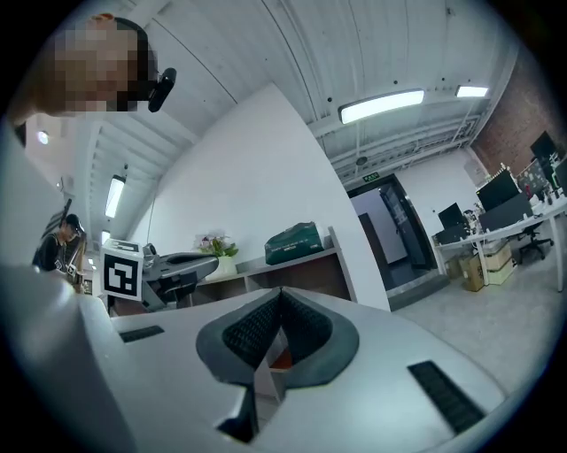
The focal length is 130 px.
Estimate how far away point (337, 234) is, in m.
0.407
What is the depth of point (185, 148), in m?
1.332
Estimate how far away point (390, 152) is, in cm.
217.8
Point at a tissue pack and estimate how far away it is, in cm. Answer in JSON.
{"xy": [295, 242], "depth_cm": 34.3}
